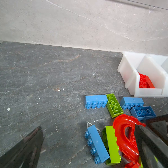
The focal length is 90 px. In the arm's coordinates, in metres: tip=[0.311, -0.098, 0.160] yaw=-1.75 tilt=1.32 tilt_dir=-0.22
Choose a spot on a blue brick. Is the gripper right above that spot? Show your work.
Blue brick: at (96, 144)
Spot straight below the gripper: (78, 164)
Offset right in the picture ≈ 0.032 m
Offset up in the picture ≈ 0.026 m
Picture right, in the arm's axes = (cos(yaw), sin(yaw)) = (cos(-1.75), sin(-1.75)) = (-0.178, -0.984)
Picture up, in the arm's axes = (-sin(yaw), cos(yaw)) = (0.984, -0.178)
Move = offset right × picture right + offset up × picture up = 0.032 × (-0.178, -0.984) + 0.026 × (0.984, -0.178) = (0.020, -0.036) m
Goal = tip + move = (0.311, -0.098) + (0.020, -0.036) = (0.331, -0.134) m
Distance to move = √(0.020² + (-0.036)²) = 0.041 m
Lined up (within 0.02 m)? 0.041 ≥ 0.02, so no
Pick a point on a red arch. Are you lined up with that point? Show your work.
Red arch: at (124, 131)
Spot straight below the gripper: (78, 164)
Offset right in the picture ≈ 0.108 m
Offset up in the picture ≈ 0.058 m
Picture right, in the arm's axes = (cos(yaw), sin(yaw)) = (cos(-1.75), sin(-1.75)) = (-0.178, -0.984)
Picture up, in the arm's axes = (-sin(yaw), cos(yaw)) = (0.984, -0.178)
Move = offset right × picture right + offset up × picture up = 0.108 × (-0.178, -0.984) + 0.058 × (0.984, -0.178) = (0.038, -0.117) m
Goal = tip + move = (0.311, -0.098) + (0.038, -0.117) = (0.349, -0.215) m
Distance to move = √(0.038² + (-0.117)²) = 0.123 m
Lined up (within 0.02 m)? 0.123 ≥ 0.02, so no
